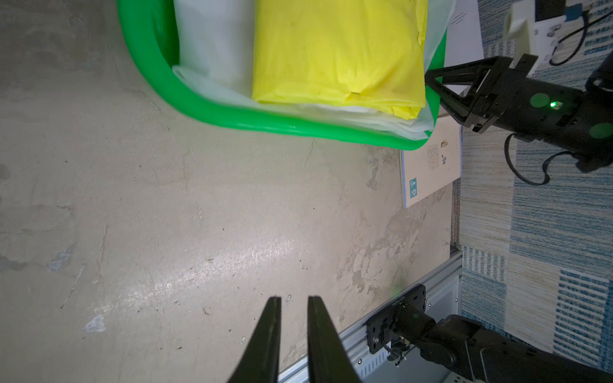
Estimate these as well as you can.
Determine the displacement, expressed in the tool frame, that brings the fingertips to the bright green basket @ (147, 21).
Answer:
10.2 centimetres left / 11.6 centimetres up / 11.3 centimetres forward
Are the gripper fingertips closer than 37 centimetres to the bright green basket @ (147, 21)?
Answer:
Yes
